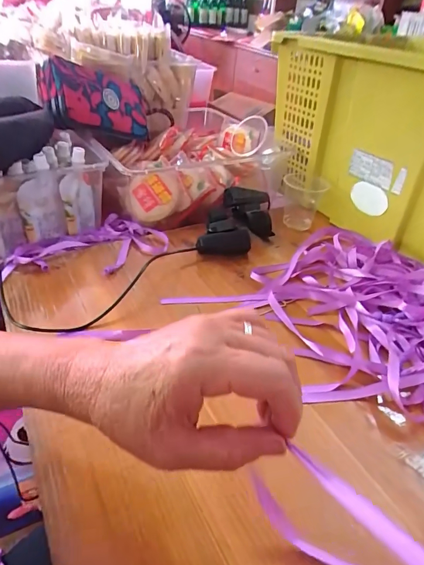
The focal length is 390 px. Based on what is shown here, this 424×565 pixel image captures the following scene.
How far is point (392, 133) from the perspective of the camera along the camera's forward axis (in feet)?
1.667

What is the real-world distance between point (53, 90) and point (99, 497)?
583mm

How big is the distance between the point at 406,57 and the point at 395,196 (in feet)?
0.550

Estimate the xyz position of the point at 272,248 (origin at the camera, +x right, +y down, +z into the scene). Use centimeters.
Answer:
(8.8, -4.9, 56.1)

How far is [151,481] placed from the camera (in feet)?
0.950

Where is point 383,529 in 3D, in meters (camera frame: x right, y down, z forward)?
(0.072, 0.103, 0.161)

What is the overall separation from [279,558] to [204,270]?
0.337 meters

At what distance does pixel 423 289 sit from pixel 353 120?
0.265 m

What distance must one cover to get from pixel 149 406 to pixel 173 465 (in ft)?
0.109

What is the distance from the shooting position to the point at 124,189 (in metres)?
0.596

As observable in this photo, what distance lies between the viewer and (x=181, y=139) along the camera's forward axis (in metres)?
0.772

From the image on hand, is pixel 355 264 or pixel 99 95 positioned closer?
pixel 355 264

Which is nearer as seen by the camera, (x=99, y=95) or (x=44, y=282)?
(x=44, y=282)

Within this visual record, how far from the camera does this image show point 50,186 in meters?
0.524

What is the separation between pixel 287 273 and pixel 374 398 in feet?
0.661

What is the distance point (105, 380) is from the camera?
20.0 centimetres

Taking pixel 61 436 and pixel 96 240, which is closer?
pixel 61 436

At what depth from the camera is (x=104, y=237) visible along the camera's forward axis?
0.571 metres

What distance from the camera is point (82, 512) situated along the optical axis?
0.276 metres

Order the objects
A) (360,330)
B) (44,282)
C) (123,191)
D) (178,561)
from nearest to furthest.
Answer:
(178,561) < (360,330) < (44,282) < (123,191)

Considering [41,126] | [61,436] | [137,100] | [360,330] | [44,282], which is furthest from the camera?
[137,100]

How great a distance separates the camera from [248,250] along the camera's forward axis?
549mm

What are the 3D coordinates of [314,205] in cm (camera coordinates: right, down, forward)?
(16.8, -12.7, 63.4)
